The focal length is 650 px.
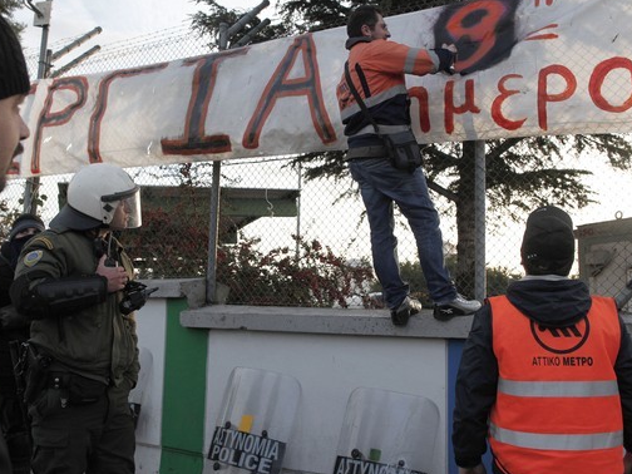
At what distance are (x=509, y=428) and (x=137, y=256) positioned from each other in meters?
5.01

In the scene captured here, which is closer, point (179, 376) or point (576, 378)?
point (576, 378)

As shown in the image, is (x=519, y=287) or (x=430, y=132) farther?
(x=430, y=132)

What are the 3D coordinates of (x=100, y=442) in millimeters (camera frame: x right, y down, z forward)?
(-1032, 983, 3097)

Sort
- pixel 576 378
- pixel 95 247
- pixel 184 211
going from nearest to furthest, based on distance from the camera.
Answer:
pixel 576 378
pixel 95 247
pixel 184 211

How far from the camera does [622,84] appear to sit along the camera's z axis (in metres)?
3.63

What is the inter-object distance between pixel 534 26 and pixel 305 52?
1.62 metres

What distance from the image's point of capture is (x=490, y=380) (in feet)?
8.27

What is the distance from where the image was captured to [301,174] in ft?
17.0

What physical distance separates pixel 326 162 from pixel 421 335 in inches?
190

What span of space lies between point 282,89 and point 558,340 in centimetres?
297

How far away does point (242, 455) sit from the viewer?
419cm

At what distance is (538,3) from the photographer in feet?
12.8

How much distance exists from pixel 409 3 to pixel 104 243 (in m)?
7.89

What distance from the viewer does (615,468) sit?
241 cm

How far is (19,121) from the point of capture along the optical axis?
1097mm

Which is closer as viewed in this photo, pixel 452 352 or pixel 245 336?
pixel 452 352

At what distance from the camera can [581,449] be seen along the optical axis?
236cm

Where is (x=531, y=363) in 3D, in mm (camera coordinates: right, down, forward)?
(792, 464, 2437)

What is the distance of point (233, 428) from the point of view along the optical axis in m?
4.28

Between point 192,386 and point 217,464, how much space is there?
0.71 metres

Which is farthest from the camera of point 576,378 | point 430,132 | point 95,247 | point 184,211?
point 184,211

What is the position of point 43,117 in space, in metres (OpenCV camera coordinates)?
(-2.63, -1.16, 6.16)
